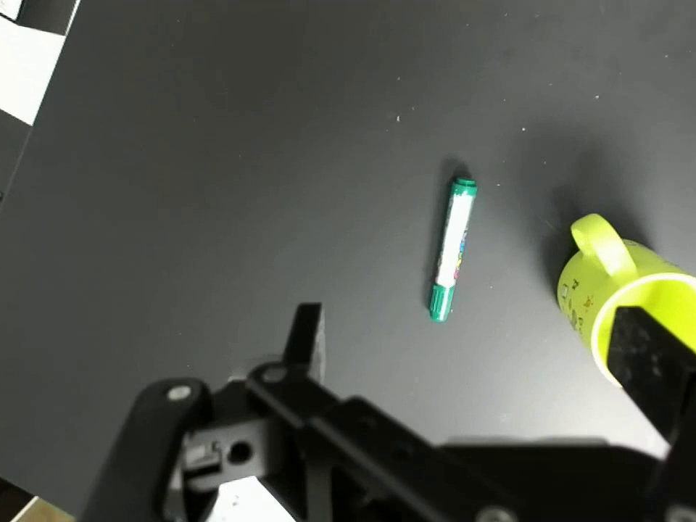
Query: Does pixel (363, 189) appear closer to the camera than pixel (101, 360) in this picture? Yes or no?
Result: Yes.
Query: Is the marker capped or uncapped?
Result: The marker is capped.
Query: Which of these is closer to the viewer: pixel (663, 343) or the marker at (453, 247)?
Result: Pixel (663, 343).
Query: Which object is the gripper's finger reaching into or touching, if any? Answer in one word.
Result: Mug
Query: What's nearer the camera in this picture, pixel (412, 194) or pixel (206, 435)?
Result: Pixel (206, 435).
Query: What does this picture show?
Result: A black robot gripper is over a dark tabletop with a green and white marker and a yellow-green mug on it.
